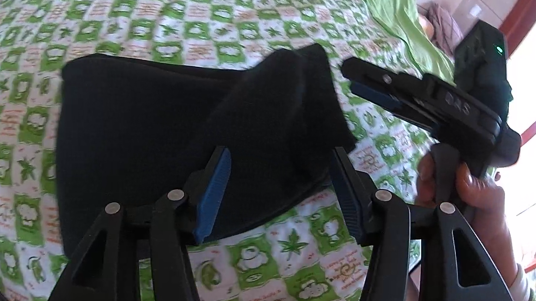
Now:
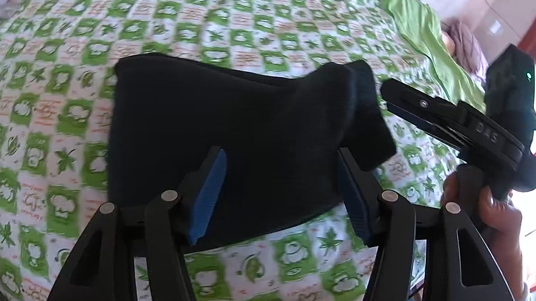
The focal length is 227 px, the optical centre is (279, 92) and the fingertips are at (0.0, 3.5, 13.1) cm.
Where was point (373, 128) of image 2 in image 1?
[328, 116]
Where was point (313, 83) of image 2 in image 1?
[260, 73]
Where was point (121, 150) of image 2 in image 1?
[69, 155]
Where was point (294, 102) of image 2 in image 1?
[237, 95]
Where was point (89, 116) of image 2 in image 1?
[46, 122]
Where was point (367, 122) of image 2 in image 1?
[320, 111]
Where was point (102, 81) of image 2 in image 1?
[58, 86]
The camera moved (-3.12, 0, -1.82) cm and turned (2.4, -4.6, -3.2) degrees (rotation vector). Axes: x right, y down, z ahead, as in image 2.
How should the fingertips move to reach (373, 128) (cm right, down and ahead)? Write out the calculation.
In image 1: (328, 116)
Lens distortion: too large to triangulate
Estimated depth ≈ 17.5 cm
Right of the camera ≈ 7.8 cm
Down from the camera ≈ 3.0 cm
From the fingertips = (right, down, depth) - fingertips = (7.8, 3.0, 17.5) - (0.0, 3.5, 13.1) = (7.8, -0.5, 4.4) cm
Would closing now pinch that exact spot? no
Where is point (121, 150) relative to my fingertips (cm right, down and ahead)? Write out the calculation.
In image 1: (69, 155)
Lens distortion: too large to triangulate
Estimated depth ≈ 12.9 cm
Right of the camera ≈ -11.2 cm
Down from the camera ≈ 4.1 cm
From the fingertips = (right, down, depth) - fingertips = (-11.2, 4.1, 12.9) - (0.0, 3.5, 13.1) = (-11.2, 0.6, -0.2) cm
Would closing now pinch that exact spot? no
